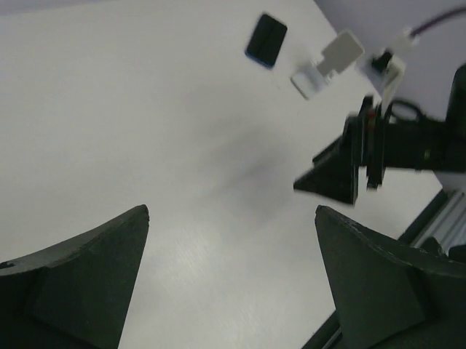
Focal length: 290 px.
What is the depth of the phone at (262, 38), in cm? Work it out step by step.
Physical span ~ 6.9 cm
Opposite edges: (252, 34), (280, 46)
Span in the image = sqrt((280 - 252)**2 + (46 - 34)**2) = 30 px
Depth = focal length * physical span / span in the image = 290 * 6.9 / 30 = 66.7 cm
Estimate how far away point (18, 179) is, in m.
0.379
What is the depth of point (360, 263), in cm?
9.6
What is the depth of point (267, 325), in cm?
44.6
